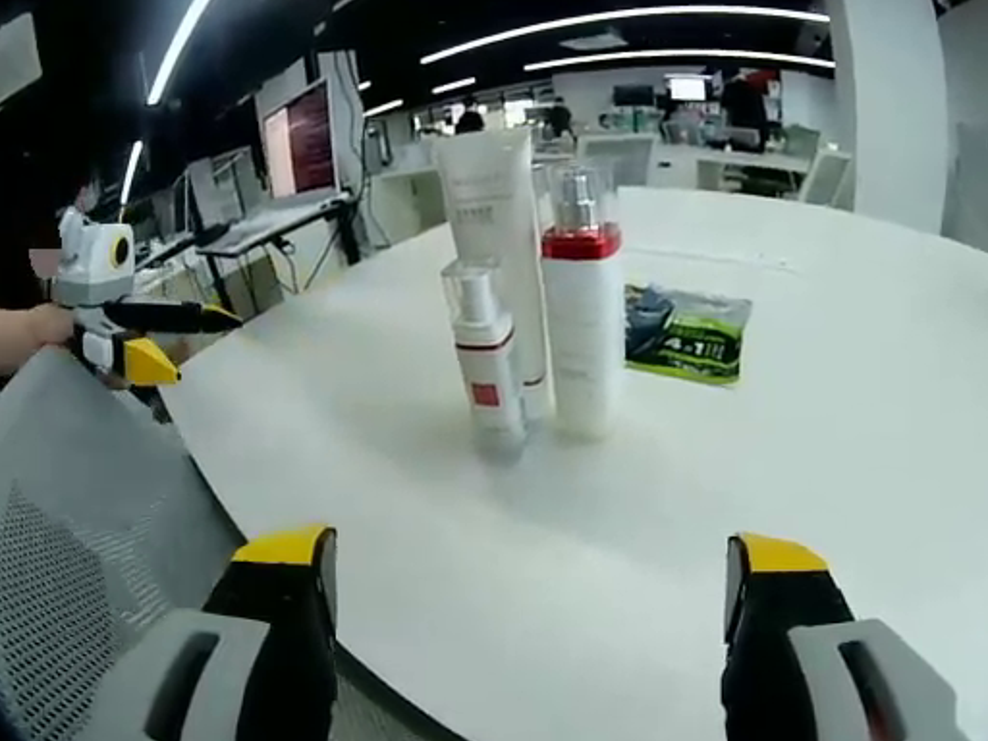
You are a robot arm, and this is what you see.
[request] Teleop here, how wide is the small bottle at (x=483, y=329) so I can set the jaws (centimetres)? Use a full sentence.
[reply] A gripper closing on the small bottle at (x=483, y=329) needs an opening of about 2.8 cm.
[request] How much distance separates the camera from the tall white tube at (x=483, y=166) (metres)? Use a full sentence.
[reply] From where the picture was taken, the tall white tube at (x=483, y=166) is about 0.204 m away.
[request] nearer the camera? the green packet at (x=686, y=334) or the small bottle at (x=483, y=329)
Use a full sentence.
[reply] Comparing how far the green packet at (x=686, y=334) and the small bottle at (x=483, y=329) are from the camera, the nearer is the small bottle.
